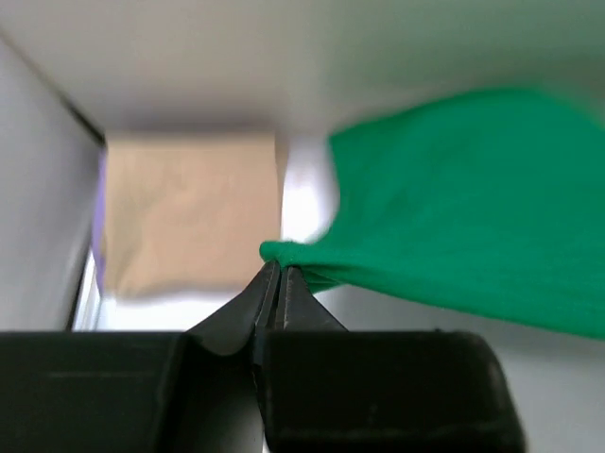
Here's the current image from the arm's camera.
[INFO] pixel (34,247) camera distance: 48.6 centimeters
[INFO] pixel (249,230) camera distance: 50.4 centimeters
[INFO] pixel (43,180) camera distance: 49.3 centimeters
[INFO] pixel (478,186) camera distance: 42.1 centimeters
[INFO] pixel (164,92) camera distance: 47.9 centimeters
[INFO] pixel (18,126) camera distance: 44.4 centimeters
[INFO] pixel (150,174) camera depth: 51.1 centimeters
